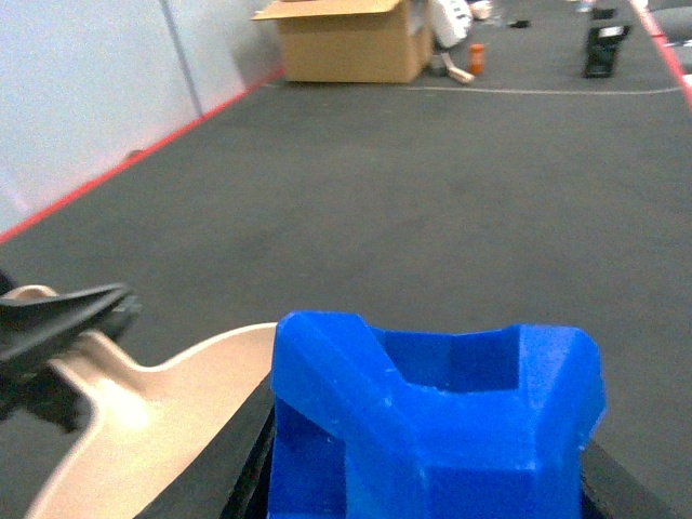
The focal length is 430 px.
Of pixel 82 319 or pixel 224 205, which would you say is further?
pixel 224 205

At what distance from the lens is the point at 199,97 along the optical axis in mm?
1354

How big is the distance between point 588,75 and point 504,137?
1.696 feet

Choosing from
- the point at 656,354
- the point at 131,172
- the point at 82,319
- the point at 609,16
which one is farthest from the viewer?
the point at 609,16

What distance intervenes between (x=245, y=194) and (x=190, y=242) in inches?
7.05

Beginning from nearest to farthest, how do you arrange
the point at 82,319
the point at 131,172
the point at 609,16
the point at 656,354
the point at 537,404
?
1. the point at 537,404
2. the point at 82,319
3. the point at 656,354
4. the point at 131,172
5. the point at 609,16

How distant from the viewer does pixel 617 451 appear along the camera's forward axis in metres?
0.411

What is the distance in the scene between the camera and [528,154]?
913 mm

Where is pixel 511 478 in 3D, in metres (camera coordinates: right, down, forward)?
(0.023, 0.030, 0.061)

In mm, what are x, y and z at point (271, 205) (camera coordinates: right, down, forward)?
(-156, -121, 849)

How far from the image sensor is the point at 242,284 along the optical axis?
2.186 feet

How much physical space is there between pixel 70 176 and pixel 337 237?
718 millimetres

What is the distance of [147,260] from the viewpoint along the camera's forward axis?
2.435ft

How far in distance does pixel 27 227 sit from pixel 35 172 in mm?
162

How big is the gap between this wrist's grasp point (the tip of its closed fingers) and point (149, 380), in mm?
200

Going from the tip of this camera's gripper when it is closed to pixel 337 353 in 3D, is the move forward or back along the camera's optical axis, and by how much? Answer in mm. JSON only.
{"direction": "back", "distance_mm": 34}

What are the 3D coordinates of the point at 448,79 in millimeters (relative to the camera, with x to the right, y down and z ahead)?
(306, -596, 1368)

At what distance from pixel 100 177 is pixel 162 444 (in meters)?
0.997

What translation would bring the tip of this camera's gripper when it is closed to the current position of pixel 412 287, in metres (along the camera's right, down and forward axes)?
(0.078, 0.005, 0.523)

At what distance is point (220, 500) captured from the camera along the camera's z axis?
61 millimetres

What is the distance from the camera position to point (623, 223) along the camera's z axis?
0.693 metres

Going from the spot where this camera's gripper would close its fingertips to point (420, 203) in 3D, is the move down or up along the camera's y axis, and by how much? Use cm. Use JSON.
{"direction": "up", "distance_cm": 14.1}

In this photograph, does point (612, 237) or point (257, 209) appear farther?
point (257, 209)

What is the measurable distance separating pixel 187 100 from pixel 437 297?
108.7 cm

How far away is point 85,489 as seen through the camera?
0.216 meters

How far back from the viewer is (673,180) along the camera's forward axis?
2.546 feet
